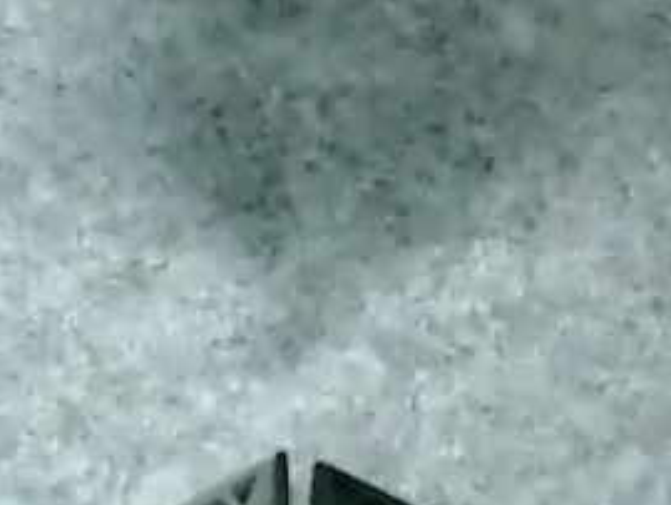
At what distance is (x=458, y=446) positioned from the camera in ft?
0.57

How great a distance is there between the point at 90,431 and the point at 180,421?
14mm

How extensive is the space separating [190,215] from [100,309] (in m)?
0.02

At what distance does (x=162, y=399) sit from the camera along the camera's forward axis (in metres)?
0.17

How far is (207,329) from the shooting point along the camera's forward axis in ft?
0.55

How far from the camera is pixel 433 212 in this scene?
0.16m

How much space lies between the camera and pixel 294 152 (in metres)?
0.16

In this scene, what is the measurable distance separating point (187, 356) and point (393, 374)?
31 mm

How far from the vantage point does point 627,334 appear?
16.8 cm

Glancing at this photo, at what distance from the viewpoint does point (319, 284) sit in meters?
0.17

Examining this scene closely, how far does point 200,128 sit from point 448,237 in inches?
1.52

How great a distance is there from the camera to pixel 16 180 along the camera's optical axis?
155 millimetres

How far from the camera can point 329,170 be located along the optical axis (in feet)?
0.52

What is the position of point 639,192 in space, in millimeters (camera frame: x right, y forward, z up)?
(44, 161, 9)

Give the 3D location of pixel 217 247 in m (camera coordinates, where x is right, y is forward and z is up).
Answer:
(-0.017, 0.162, 0.001)

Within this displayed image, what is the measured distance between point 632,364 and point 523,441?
0.02m

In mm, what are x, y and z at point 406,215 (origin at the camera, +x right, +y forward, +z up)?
(10, 161, 5)

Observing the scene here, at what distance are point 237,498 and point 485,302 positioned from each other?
0.06 metres
